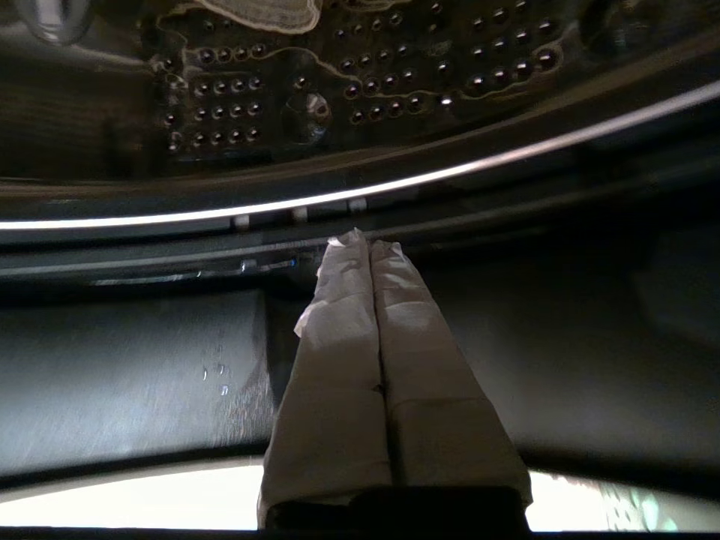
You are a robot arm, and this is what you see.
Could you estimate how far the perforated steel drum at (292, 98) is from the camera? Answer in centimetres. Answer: 27.8
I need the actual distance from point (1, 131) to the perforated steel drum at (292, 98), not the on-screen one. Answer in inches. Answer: 6.3
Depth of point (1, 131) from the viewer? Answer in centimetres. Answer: 24.8
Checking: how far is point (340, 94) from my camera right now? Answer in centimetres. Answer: 27.1
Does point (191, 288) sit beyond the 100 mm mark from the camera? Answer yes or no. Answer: yes
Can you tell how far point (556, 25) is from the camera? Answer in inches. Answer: 9.3
